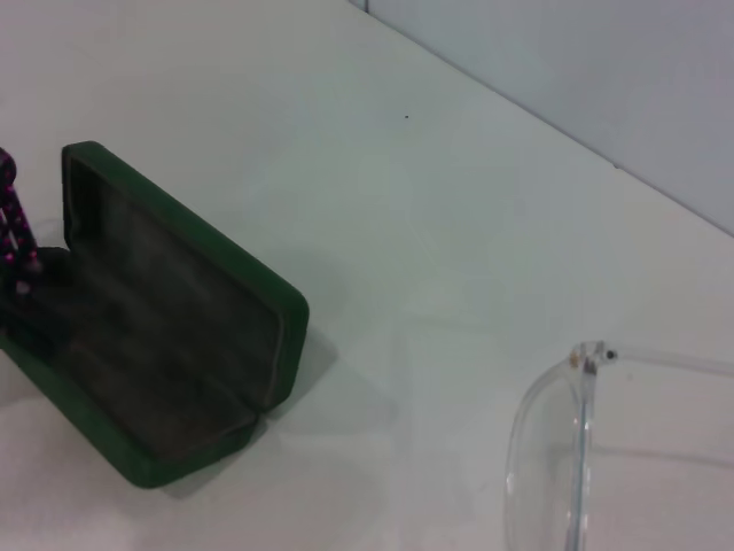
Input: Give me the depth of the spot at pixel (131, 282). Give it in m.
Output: ~0.340 m
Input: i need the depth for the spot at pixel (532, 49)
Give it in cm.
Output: ~46.5 cm
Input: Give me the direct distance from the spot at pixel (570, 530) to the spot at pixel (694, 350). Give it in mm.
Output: ~130 mm
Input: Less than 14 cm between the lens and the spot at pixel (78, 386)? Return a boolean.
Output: false
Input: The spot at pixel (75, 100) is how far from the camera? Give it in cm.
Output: ~48.3 cm
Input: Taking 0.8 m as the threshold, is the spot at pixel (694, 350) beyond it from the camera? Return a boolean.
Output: false
